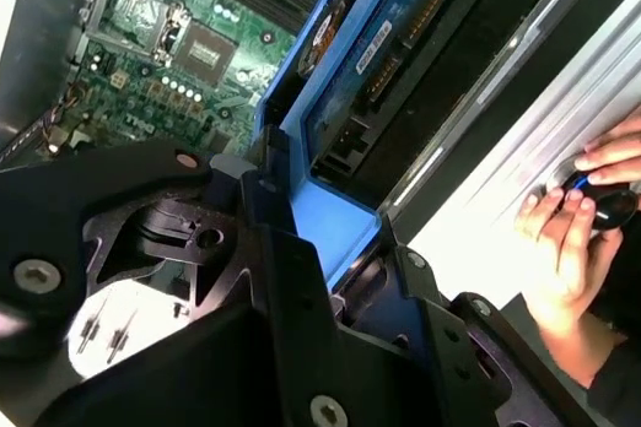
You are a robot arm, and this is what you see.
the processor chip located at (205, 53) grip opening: 0.041 m
